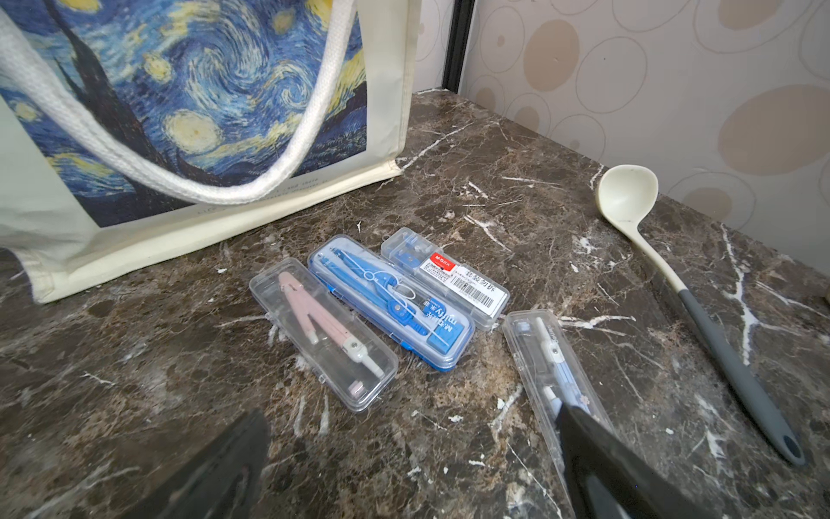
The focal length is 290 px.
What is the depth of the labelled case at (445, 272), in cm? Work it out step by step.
Physical size ~ 12.4 cm
Edge pixels: (393, 234), (500, 314)
Size in pixels = sqrt((500 - 393)**2 + (314 - 234)**2) = 134 px
Distance = focal length * physical size / size in pixels = 290 * 12.4 / 134 = 26.8 cm
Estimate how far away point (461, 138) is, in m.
0.487
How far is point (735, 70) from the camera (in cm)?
38.4
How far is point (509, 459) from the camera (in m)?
0.189
